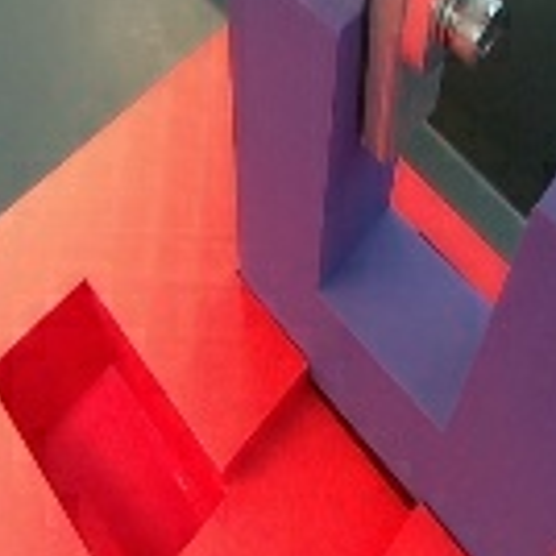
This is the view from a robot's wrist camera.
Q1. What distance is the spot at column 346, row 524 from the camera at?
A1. ~7.2 inches

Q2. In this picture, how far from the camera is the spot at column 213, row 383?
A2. ~7.3 inches

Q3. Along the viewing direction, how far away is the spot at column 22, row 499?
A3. ~6.8 inches

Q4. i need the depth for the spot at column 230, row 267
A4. ~7.9 inches

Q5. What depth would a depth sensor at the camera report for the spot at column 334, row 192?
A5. ~5.8 inches

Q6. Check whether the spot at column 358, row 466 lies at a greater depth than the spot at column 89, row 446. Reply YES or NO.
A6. NO

